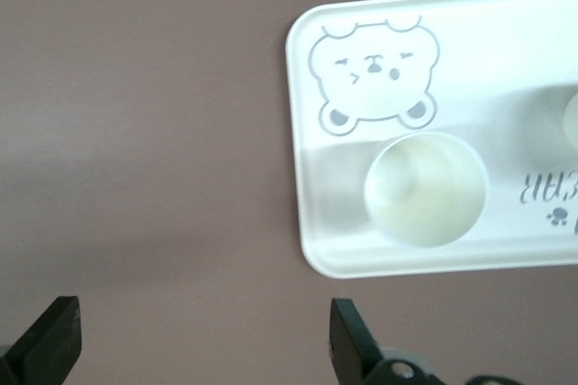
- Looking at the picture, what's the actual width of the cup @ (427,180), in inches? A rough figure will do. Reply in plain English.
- About 4 in across.
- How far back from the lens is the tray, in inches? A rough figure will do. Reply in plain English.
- Approximately 13 in.
